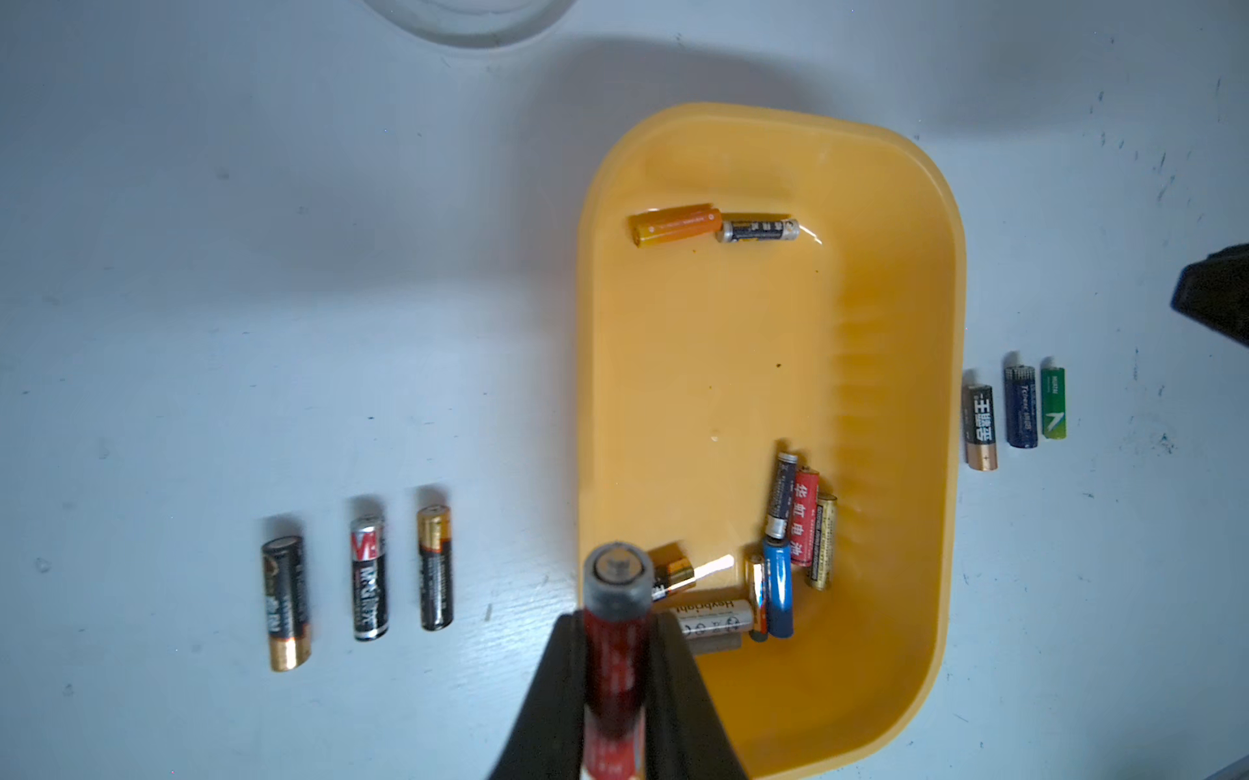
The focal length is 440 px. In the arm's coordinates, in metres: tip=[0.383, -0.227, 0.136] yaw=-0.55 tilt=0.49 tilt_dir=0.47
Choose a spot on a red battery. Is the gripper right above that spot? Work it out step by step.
Red battery: at (615, 666)
Spot straight below the gripper: (619, 630)
Error right in the image ≈ -0.005 m
Error up in the image ≈ 0.002 m
Image right, in the arm's axes = (cos(yaw), sin(yaw)) = (cos(-0.55), sin(-0.55)) = (0.853, -0.523)
Image up, in the arm's axes = (-sin(yaw), cos(yaw)) = (0.523, 0.853)
Move = error right × image right + error up × image up = -0.005 × (0.853, -0.523) + 0.002 × (0.523, 0.853) = (-0.003, 0.004) m
New position = tip + move = (0.383, -0.227) + (-0.003, 0.004) = (0.380, -0.223) m
Length of the move = √((-0.003)² + 0.004²) = 0.005 m
Lined up (within 0.02 m)? 0.005 < 0.02, so yes
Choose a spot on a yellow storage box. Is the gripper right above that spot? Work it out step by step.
Yellow storage box: at (710, 350)
Spot straight below the gripper: (619, 630)
Error right in the image ≈ 0.082 m
Error up in the image ≈ 0.058 m
Image right, in the arm's axes = (cos(yaw), sin(yaw)) = (cos(-0.55), sin(-0.55)) = (0.853, -0.523)
Image up, in the arm's axes = (-sin(yaw), cos(yaw)) = (0.523, 0.853)
Move = error right × image right + error up × image up = 0.082 × (0.853, -0.523) + 0.058 × (0.523, 0.853) = (0.100, 0.007) m
New position = tip + move = (0.383, -0.227) + (0.100, 0.007) = (0.483, -0.220) m
Length of the move = √(0.100² + 0.007²) = 0.100 m
Lined up (within 0.02 m)? 0.100 ≥ 0.02, so no
